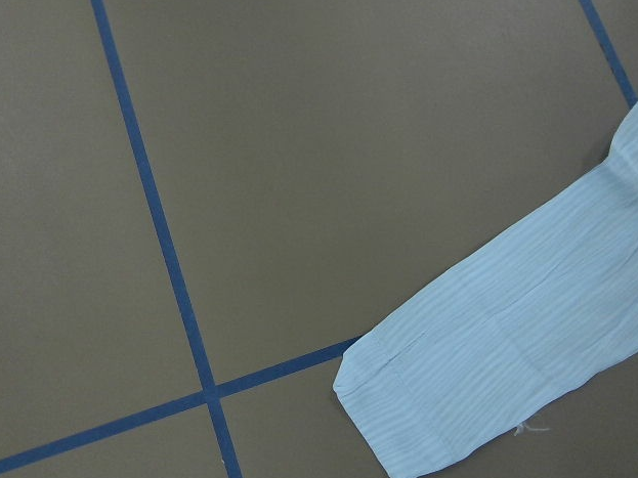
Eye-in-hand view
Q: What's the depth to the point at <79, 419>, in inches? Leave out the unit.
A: 14.1
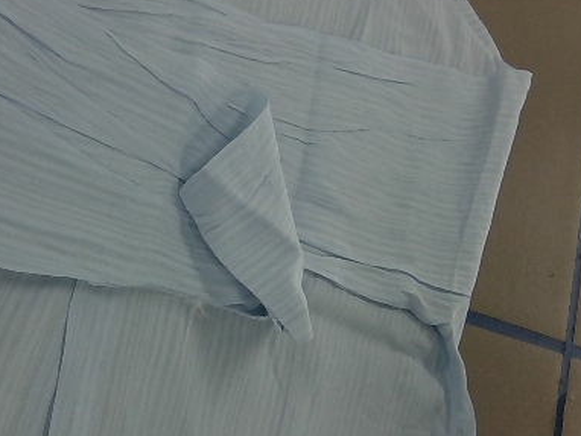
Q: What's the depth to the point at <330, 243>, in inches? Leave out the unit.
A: 16.7
